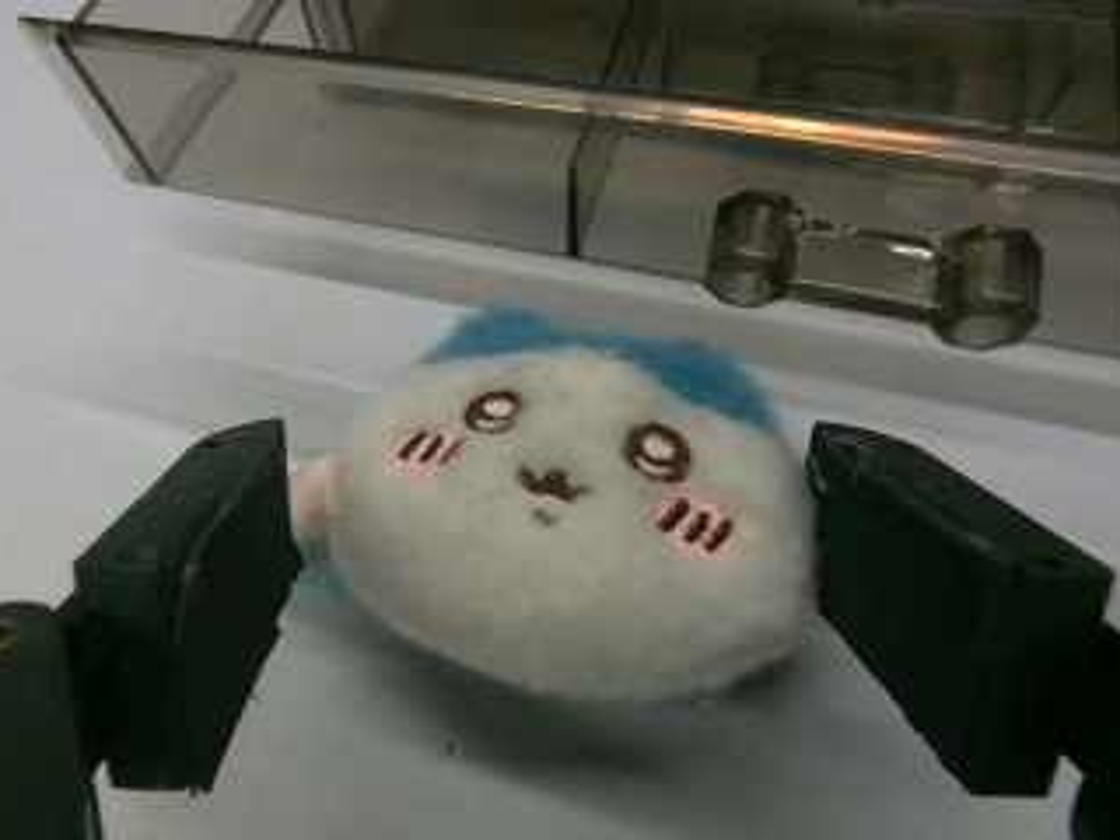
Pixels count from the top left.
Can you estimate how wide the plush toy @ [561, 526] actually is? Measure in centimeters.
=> 5.4 cm
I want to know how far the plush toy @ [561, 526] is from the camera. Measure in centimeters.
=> 8.8 cm
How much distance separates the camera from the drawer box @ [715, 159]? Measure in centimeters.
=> 8.6 cm
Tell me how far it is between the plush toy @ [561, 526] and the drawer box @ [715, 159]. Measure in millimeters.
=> 45 mm
